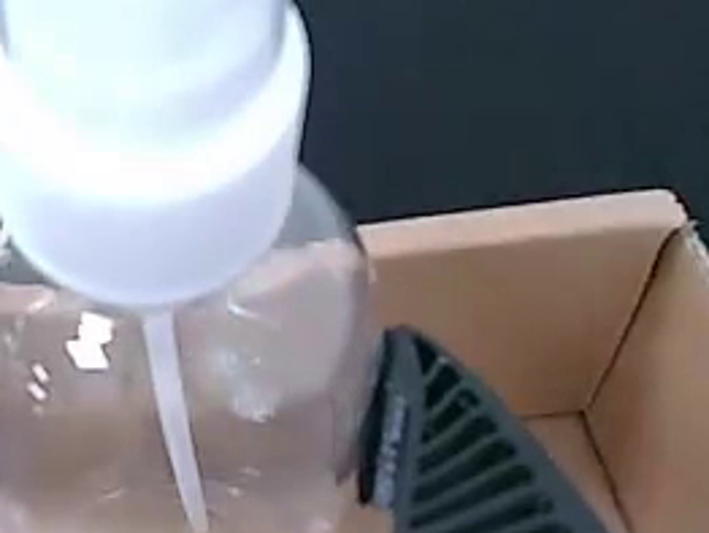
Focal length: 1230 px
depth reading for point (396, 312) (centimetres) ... 18.3
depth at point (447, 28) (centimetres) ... 26.1
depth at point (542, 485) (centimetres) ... 11.1
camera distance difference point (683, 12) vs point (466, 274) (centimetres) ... 8.7
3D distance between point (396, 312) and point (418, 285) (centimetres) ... 0.6
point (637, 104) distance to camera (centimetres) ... 25.1
